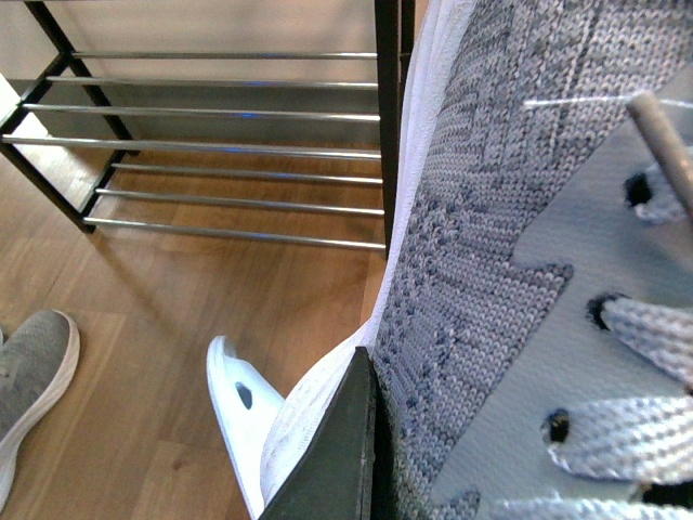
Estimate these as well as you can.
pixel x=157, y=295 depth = 67 cm
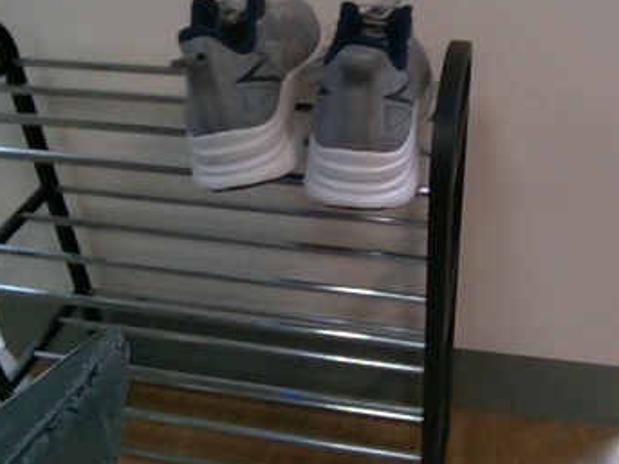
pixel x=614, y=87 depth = 56 cm
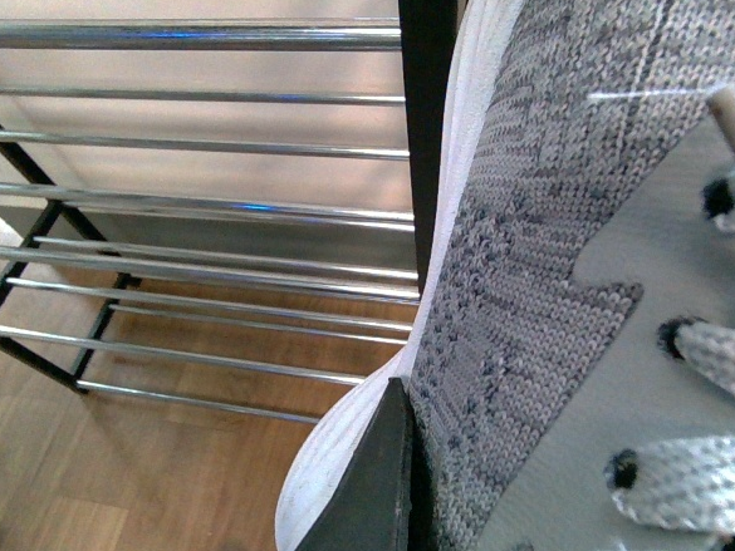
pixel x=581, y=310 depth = 6 cm
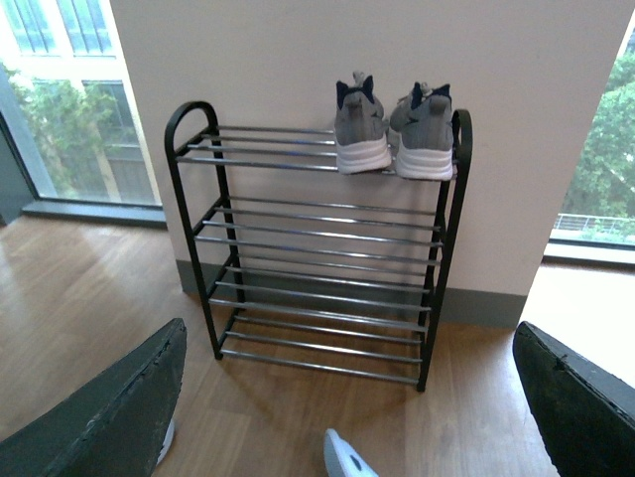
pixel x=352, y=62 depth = 63 cm
